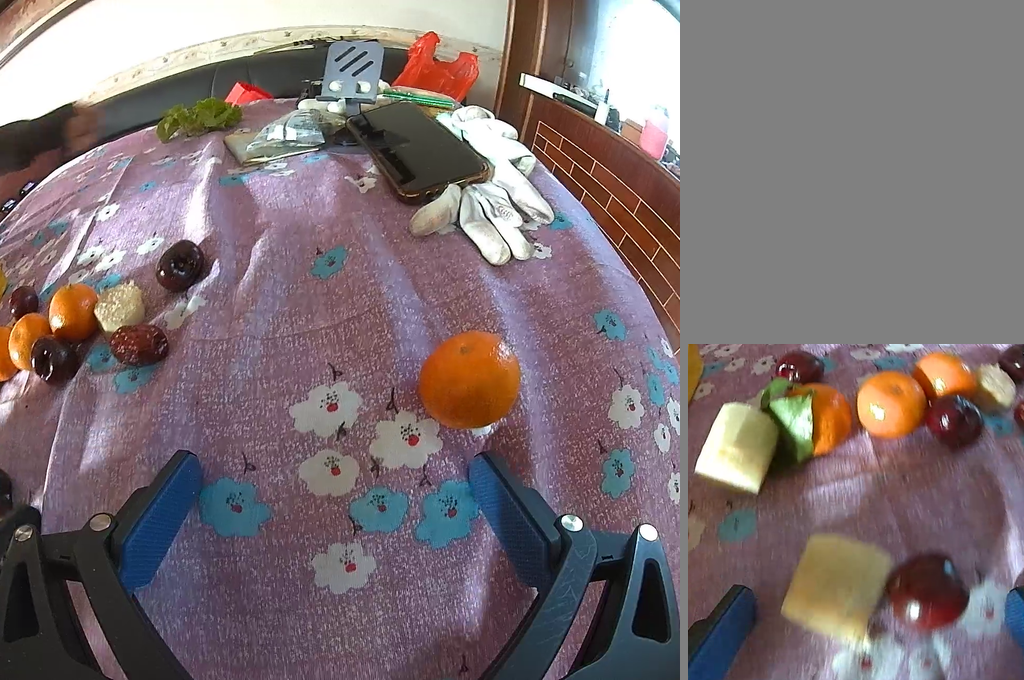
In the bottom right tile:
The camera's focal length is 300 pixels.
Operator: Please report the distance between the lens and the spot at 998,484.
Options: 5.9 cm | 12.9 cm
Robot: 12.9 cm
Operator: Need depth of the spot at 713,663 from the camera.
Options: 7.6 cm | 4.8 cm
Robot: 7.6 cm
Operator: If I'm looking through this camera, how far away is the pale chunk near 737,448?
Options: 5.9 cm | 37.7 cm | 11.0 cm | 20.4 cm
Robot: 11.0 cm
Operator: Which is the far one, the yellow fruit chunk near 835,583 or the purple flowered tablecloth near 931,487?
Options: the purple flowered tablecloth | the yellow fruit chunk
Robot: the purple flowered tablecloth
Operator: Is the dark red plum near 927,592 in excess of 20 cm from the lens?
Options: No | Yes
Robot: No
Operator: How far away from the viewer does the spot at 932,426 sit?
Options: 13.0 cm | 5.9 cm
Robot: 13.0 cm
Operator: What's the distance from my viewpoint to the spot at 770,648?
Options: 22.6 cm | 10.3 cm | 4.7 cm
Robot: 10.3 cm
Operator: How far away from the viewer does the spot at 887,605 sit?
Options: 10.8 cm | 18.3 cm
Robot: 10.8 cm
